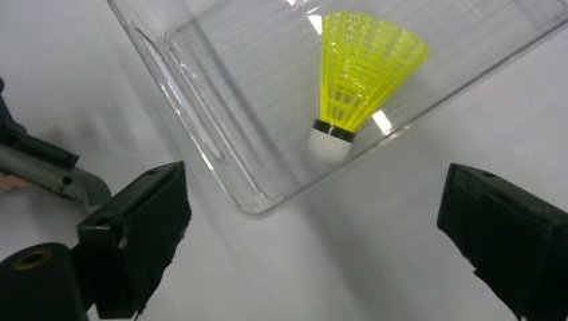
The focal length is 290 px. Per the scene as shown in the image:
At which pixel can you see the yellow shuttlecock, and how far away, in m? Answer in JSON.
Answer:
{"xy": [362, 74], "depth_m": 0.168}

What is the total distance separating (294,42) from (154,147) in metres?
0.126

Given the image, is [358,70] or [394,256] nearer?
[358,70]

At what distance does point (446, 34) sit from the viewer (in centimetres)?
20.5

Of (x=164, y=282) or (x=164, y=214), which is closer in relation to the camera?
(x=164, y=214)

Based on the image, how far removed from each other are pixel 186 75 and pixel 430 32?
0.178 meters

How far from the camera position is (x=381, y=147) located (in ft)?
0.656

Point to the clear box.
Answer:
(220, 161)

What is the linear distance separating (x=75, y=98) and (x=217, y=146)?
0.381 ft

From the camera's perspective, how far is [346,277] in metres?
0.192

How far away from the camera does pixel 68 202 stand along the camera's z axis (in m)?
0.208

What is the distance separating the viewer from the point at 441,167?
196 millimetres

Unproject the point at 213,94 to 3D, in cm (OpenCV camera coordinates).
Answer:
(-5.0, -4.8, 21.0)

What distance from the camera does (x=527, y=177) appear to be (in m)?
0.192

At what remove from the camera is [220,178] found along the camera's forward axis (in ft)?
0.670

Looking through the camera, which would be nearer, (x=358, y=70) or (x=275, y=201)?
(x=358, y=70)

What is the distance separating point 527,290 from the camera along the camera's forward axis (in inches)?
2.49

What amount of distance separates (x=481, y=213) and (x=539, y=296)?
0.020 metres

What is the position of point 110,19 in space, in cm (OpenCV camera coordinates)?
(-13.4, -10.9, 22.3)
